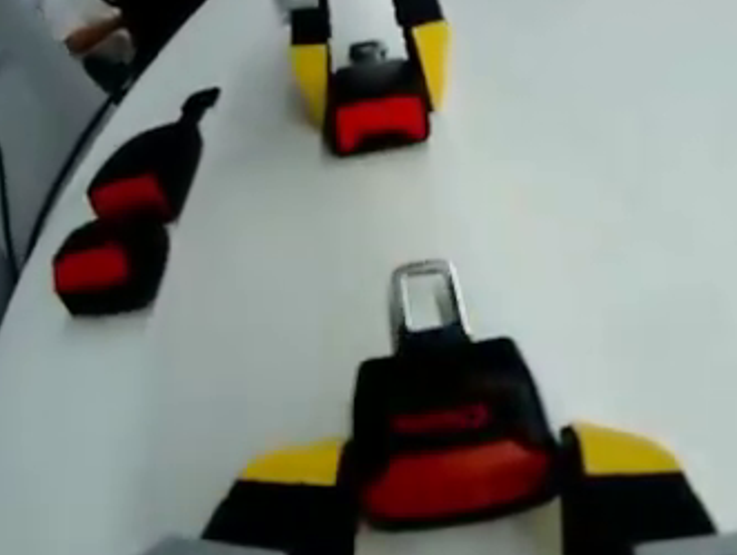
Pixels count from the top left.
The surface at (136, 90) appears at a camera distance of 0.375 m.
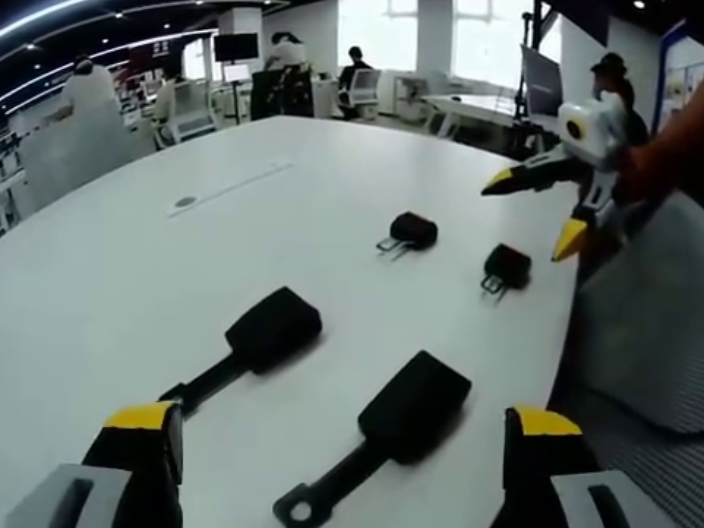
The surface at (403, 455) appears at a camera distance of 0.170 m.
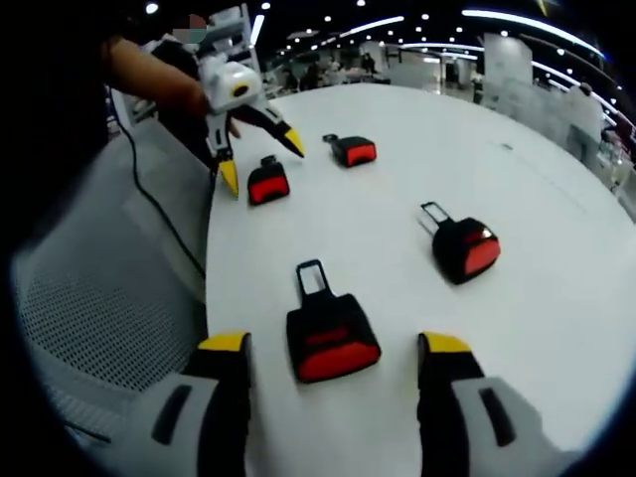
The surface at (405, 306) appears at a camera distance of 0.137 m.
